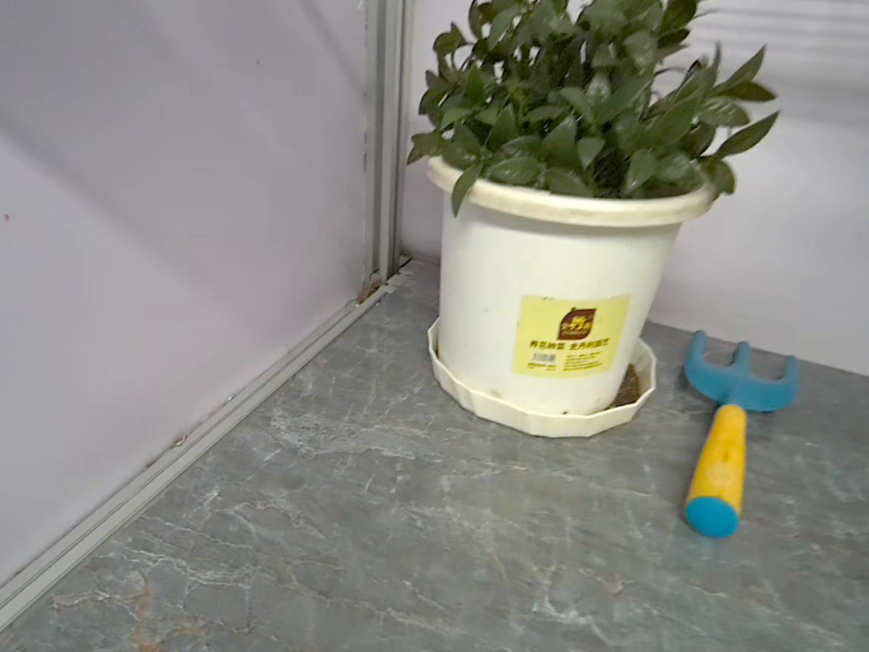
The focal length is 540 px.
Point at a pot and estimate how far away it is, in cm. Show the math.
Position in the image: (546, 271)
Edges: (543, 435), (569, 196)
Span in the image = sqrt((569 - 543)**2 + (435 - 196)**2) = 240 px
Real span ~ 14.2 cm
Depth = focal length * real span / span in the image = 540 * 14.2 / 240 = 31.9 cm
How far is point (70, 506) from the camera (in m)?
0.311
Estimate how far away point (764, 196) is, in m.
0.435
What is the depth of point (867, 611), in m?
0.259
